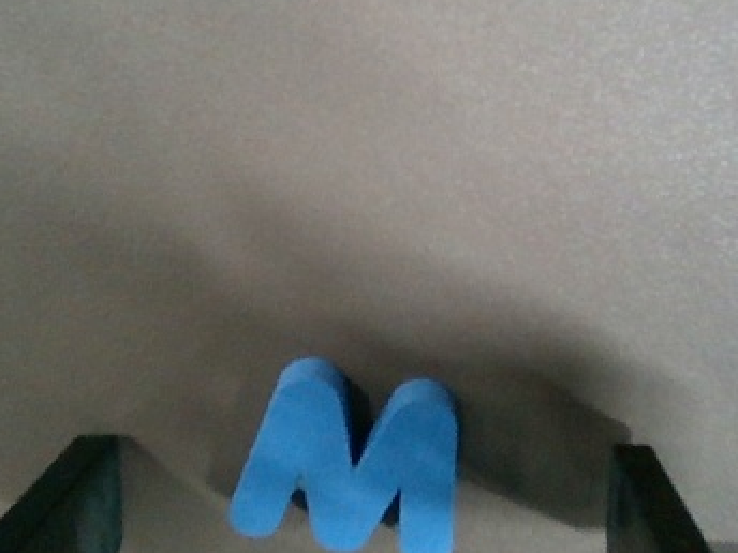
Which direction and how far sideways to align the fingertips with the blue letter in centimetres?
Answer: 0.9 cm to the left
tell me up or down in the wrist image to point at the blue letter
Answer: up
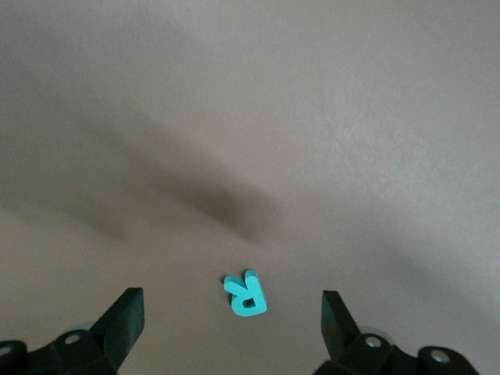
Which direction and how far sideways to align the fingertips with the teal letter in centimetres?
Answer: 0.7 cm to the right
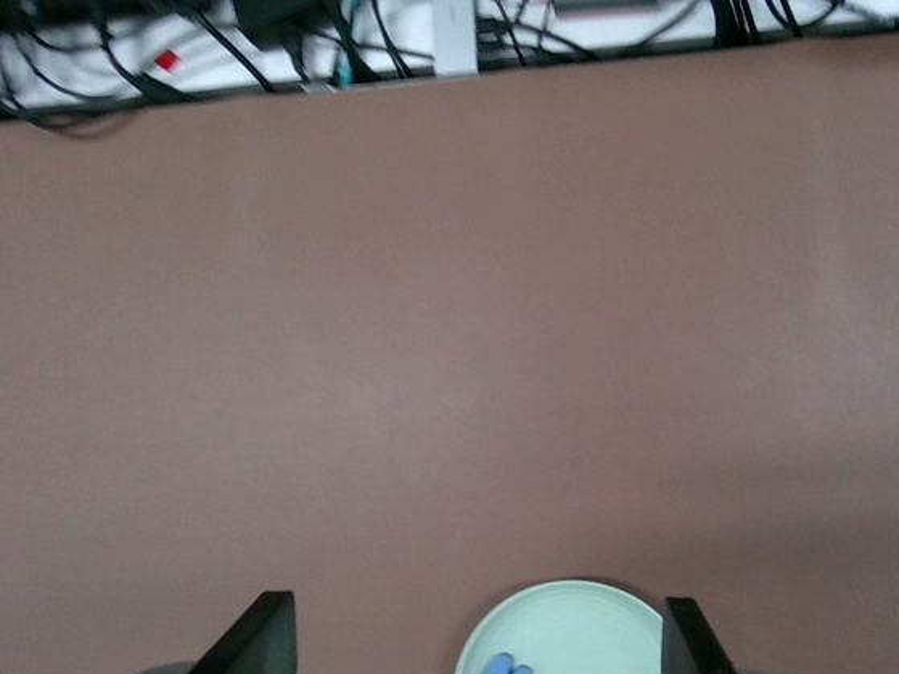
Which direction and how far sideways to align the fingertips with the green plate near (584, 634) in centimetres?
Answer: 6.4 cm to the right
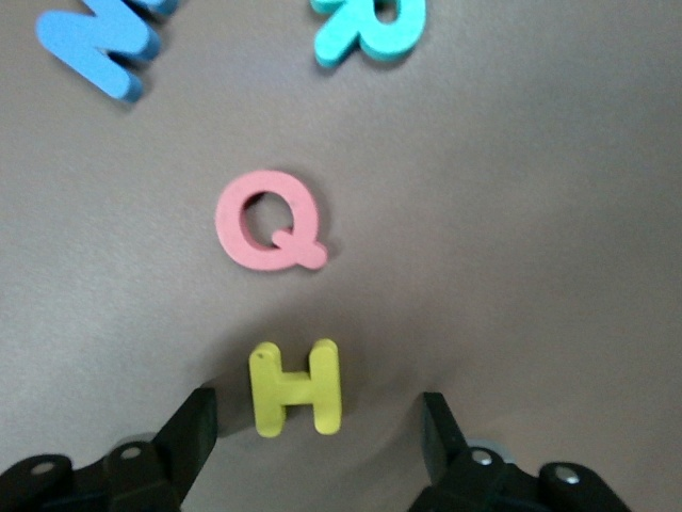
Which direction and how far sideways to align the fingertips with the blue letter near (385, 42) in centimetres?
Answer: 2.2 cm to the right
